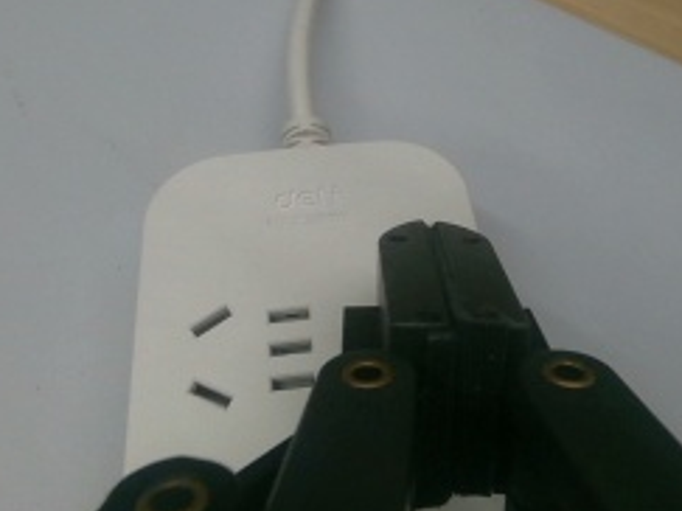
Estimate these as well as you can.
The distance between the camera and the surface at <472, 501> comes out to 8.1 cm.
When the surface at <279, 335> and the surface at <63, 394> are compared by distance to the camera, the closer is the surface at <279, 335>.
Comparing the surface at <674, 248> and the surface at <192, 301>, the smaller distance from the camera belongs to the surface at <192, 301>.
The image puts the surface at <124, 254> at a depth of 15.8 cm.
The straight-line distance between the surface at <63, 394> and the surface at <192, 301> is 4.8 cm.
Measured from the camera, the surface at <680, 329> is 14.5 cm away.
Between the surface at <472, 501> and the surface at <680, 329>, the distance is 9.2 cm.
